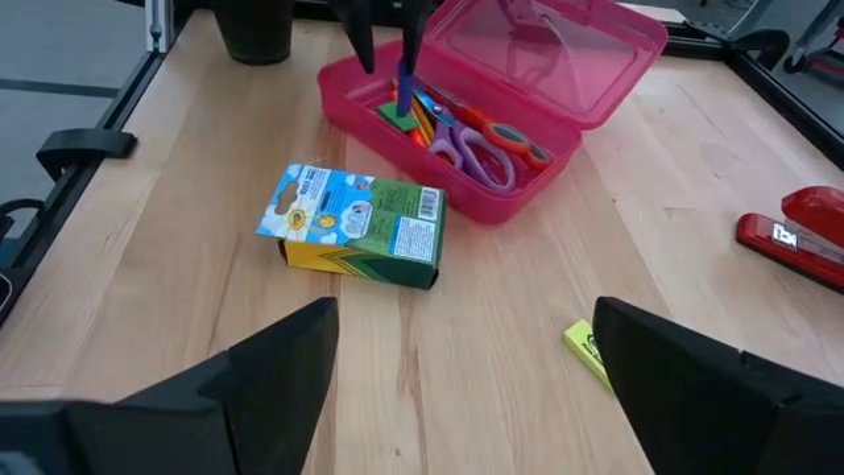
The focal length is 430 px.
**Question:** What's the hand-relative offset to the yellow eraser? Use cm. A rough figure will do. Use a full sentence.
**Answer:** The arm brings its fingertips to the yellow eraser by translating the gripper 9 cm to the right, 10 cm down and 14 cm forward.

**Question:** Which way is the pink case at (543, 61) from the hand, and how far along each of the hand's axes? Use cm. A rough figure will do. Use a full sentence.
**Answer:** The three-part move needed to put the fingertips on the pink case is 11 cm to the right, 7 cm up and 36 cm forward.

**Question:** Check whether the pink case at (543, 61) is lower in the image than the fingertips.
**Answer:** No.

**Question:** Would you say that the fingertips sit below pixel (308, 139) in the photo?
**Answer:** Yes.

